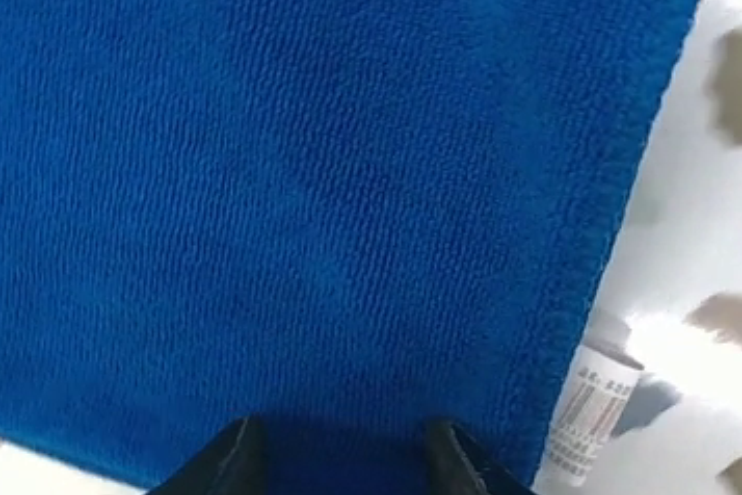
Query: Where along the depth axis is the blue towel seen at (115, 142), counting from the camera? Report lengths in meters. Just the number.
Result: 0.148
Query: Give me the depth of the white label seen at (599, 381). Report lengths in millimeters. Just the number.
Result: 148
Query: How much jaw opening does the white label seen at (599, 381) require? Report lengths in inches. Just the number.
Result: 0.4
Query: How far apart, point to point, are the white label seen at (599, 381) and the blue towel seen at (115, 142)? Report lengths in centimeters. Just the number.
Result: 9.8
